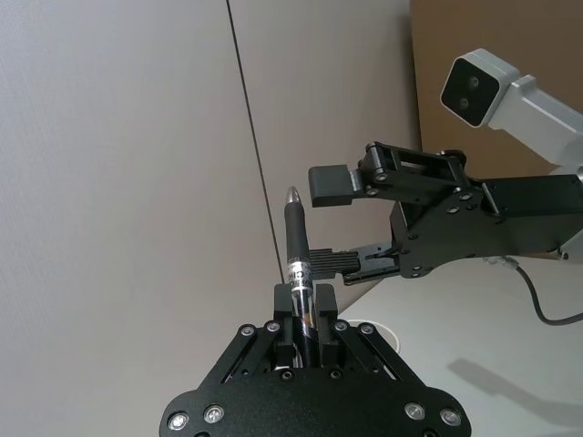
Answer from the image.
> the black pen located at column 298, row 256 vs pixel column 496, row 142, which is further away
pixel column 496, row 142
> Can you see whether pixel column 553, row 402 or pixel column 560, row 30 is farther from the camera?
pixel column 560, row 30
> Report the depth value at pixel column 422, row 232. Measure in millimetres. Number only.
178
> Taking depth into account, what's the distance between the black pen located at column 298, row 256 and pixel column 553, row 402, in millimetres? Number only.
363
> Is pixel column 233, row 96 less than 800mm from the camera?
Yes
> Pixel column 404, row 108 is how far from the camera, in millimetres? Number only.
733
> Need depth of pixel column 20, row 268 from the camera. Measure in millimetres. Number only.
292
